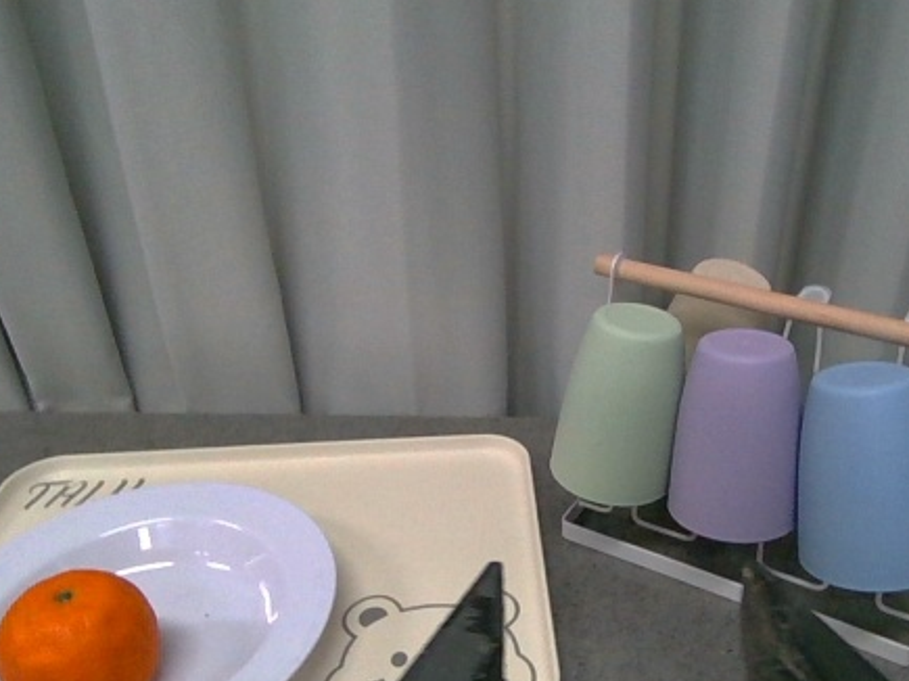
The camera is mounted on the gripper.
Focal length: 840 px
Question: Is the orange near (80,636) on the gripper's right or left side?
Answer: left

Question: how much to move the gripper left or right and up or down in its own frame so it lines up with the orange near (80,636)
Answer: left: 0.228 meters, down: 0.228 meters

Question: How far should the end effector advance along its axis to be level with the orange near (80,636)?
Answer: 0.209 meters

